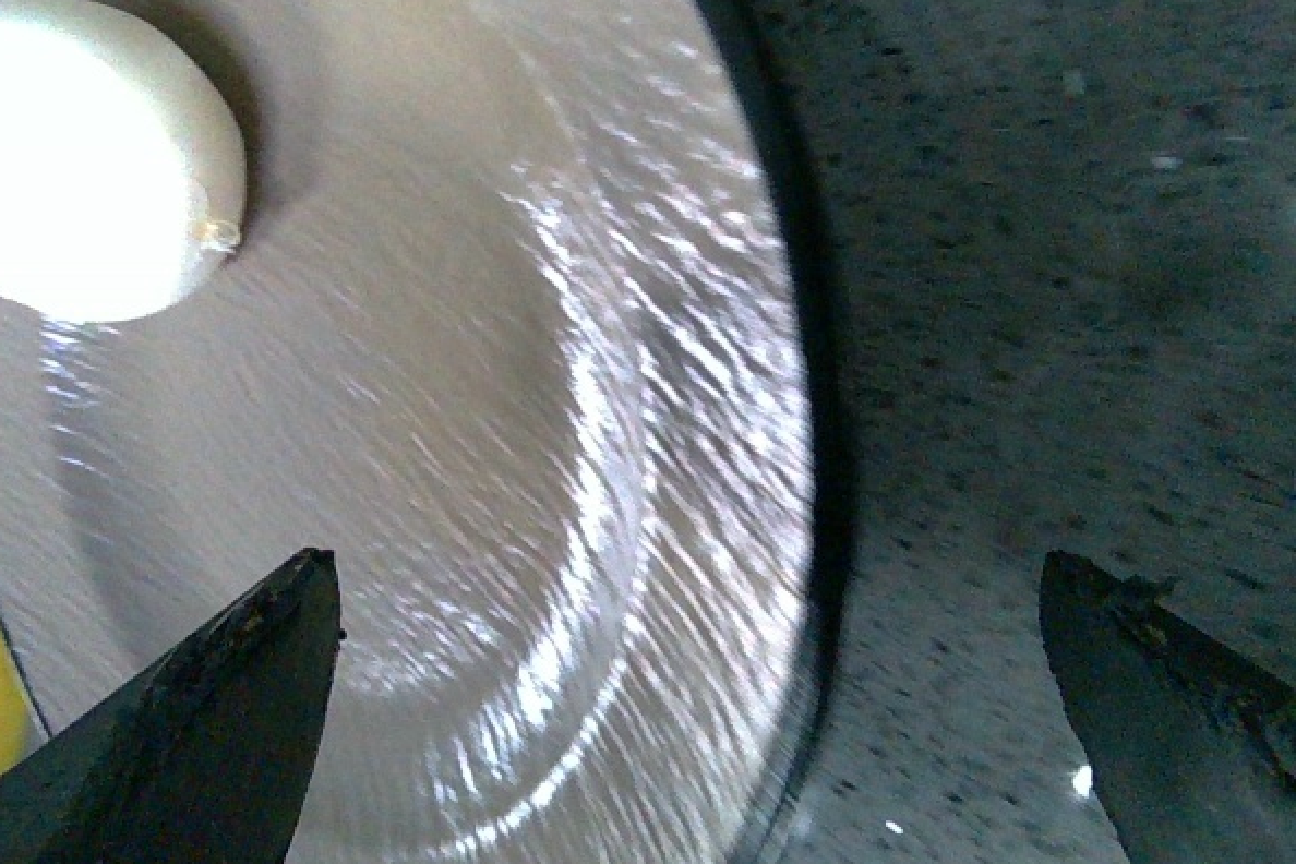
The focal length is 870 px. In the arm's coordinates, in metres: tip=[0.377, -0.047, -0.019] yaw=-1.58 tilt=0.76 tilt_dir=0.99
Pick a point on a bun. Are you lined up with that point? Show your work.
Bun: at (73, 153)
Where the gripper would land if lowered vertically: (702, 561)
Gap right in the image ≈ -0.113 m
Gap up in the image ≈ 0.053 m
Image right, in the arm's axes = (cos(yaw), sin(yaw)) = (cos(-1.58), sin(-1.58)) = (-0.009, -1.000)
Image up, in the arm's axes = (-sin(yaw), cos(yaw)) = (1.000, -0.009)
Move = gap right × image right + gap up × image up = -0.113 × (-0.009, -1.000) + 0.053 × (1.000, -0.009) = (0.054, 0.113) m
Goal = tip + move = (0.377, -0.047) + (0.054, 0.113) = (0.431, 0.066) m
Distance to move = √(0.054² + 0.113²) = 0.125 m
Lined up (within 0.02 m)? 0.125 ≥ 0.02, so no
